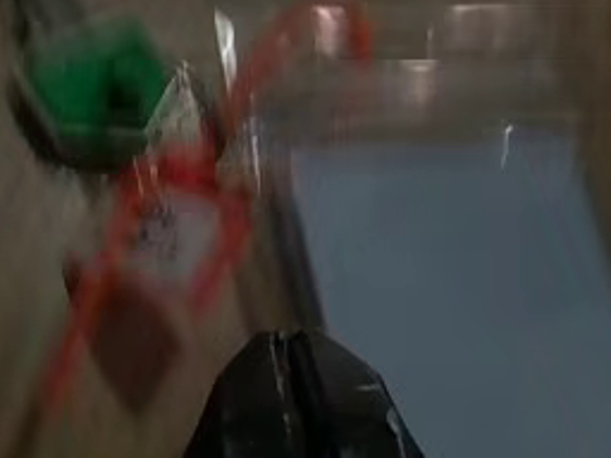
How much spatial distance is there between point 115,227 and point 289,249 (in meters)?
0.026

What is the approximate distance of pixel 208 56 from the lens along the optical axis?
0.147 m

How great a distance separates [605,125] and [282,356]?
93 mm

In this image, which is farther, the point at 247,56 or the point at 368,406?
the point at 247,56

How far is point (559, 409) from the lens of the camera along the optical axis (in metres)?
0.145

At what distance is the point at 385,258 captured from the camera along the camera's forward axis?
14.4 centimetres

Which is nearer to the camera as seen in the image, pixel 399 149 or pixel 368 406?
pixel 368 406

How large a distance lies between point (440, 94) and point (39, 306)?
0.077 m

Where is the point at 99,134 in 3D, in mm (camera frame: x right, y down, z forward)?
(-29, -13, 132)

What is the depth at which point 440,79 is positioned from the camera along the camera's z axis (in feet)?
0.538

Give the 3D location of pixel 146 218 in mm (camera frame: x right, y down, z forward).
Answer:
(-22, -1, 132)

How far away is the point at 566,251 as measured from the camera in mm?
159

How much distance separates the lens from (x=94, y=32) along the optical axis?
0.141 metres

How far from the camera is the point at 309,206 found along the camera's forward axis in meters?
0.142

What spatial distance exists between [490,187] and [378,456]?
0.085 m

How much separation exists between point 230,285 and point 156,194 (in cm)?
1.6

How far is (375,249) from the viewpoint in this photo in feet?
0.472

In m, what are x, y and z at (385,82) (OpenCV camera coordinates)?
(0.013, -0.024, 0.159)

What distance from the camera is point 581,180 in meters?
0.167
